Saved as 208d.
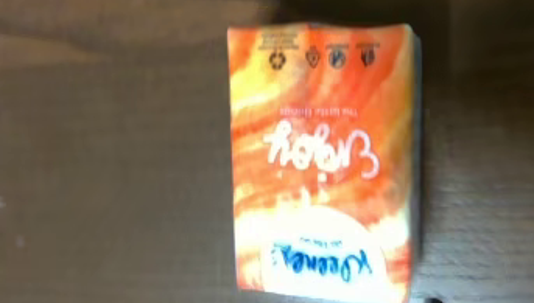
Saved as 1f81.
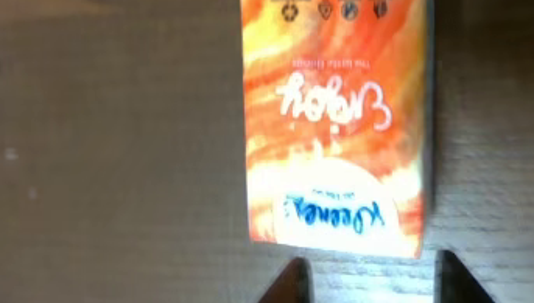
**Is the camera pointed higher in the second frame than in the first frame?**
No

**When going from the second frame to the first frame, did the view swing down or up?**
Up

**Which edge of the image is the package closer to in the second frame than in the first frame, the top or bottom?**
Top

